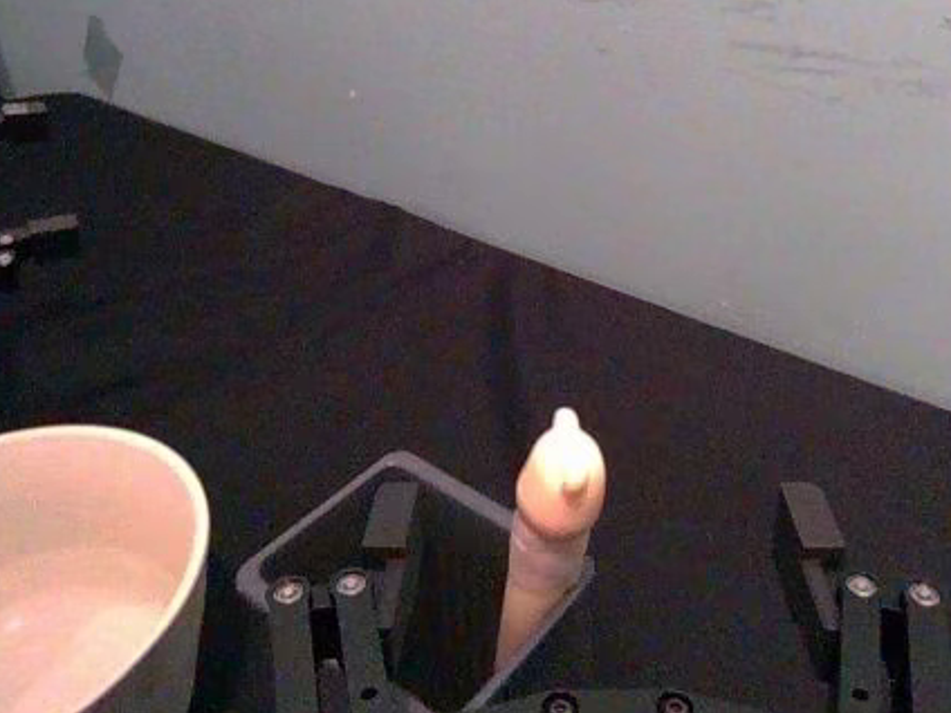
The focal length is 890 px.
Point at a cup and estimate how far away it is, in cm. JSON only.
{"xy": [12, 593], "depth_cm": 31.1}
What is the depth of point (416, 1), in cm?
54.3
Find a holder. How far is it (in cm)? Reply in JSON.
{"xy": [328, 541], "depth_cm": 21.1}
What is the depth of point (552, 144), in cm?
52.2
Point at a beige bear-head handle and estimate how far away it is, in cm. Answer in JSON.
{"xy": [557, 505], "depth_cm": 16.7}
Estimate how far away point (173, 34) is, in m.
0.71
